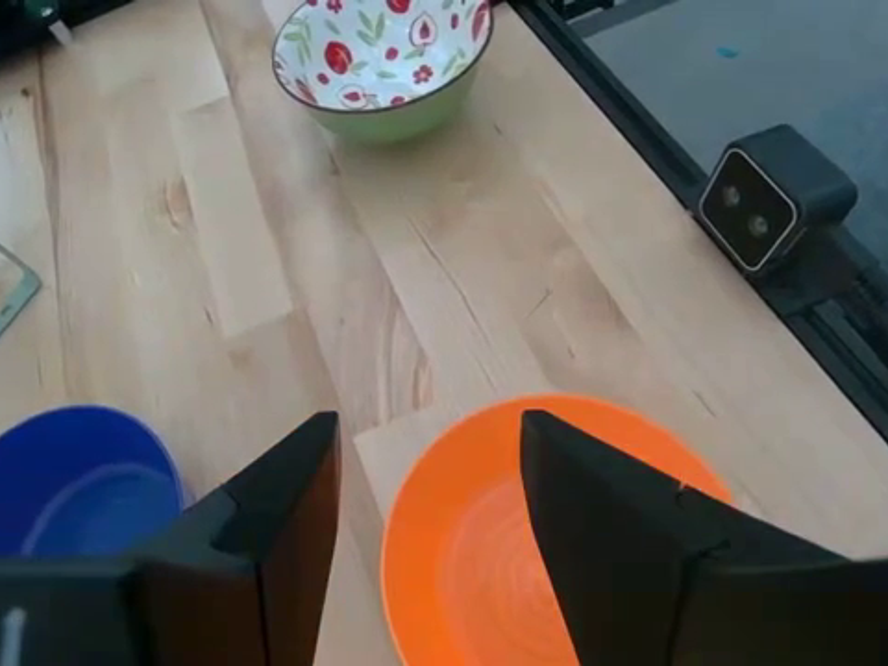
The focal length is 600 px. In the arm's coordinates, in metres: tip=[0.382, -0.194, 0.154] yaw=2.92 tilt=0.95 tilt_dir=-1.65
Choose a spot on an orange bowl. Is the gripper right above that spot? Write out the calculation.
Orange bowl: pixel (472, 609)
Where the gripper would land: (483, 593)
Gap right in the picture ≈ -0.004 m
Gap up in the picture ≈ -0.005 m
Picture right, in the arm's axes = (cos(yaw), sin(yaw)) = (cos(2.92), sin(2.92)) = (-0.976, 0.220)
Picture up, in the arm's axes = (-sin(yaw), cos(yaw)) = (-0.220, -0.976)
Move = gap right × picture right + gap up × picture up = -0.004 × (-0.976, 0.220) + (-0.005) × (-0.220, -0.976) = (0.005, 0.004) m
Target = tip + move = (0.382, -0.194) + (0.005, 0.004) = (0.387, -0.190) m
Length of the move = √(0.005² + 0.004²) = 0.006 m
Lined up (within 0.02 m)? 0.006 < 0.02, so yes
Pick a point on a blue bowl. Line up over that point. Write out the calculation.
Blue bowl: pixel (69, 489)
Where the gripper would land: (483, 593)
Gap right in the picture ≈ -0.190 m
Gap up in the picture ≈ 0.052 m
Picture right, in the arm's axes = (cos(yaw), sin(yaw)) = (cos(2.92), sin(2.92)) = (-0.976, 0.220)
Picture up, in the arm's axes = (-sin(yaw), cos(yaw)) = (-0.220, -0.976)
Move = gap right × picture right + gap up × picture up = -0.190 × (-0.976, 0.220) + 0.052 × (-0.220, -0.976) = (0.174, -0.093) m
Target = tip + move = (0.382, -0.194) + (0.174, -0.093) = (0.556, -0.287) m
Length of the move = √(0.174² + (-0.093)²) = 0.197 m
Already lined up (within 0.02 m)? 0.197 ≥ 0.02, so no
